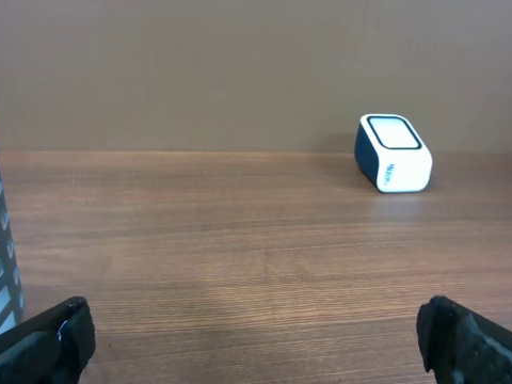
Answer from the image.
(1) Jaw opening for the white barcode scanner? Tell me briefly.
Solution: About 12 cm across.
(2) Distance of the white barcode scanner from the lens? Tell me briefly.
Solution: Roughly 51 cm from the viewpoint.
